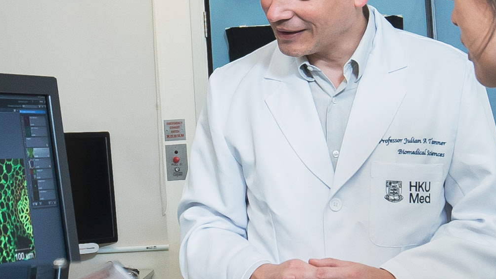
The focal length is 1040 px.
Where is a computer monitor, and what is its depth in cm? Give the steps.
Pixel: (92, 187)
Endpoints: (87, 132), (99, 243)
Size in the image = √((99 − 87)² + (243 − 132)²) = 112 px
Real size ≈ 35.3 cm
Depth = focal length × real size ÷ size in the image = 1040 × 35.3 ÷ 112 = 327.8 cm
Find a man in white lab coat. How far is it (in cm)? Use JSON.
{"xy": [347, 214], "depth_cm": 214.0}
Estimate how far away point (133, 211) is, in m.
4.011
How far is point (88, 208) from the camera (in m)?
3.346
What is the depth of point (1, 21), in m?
4.097
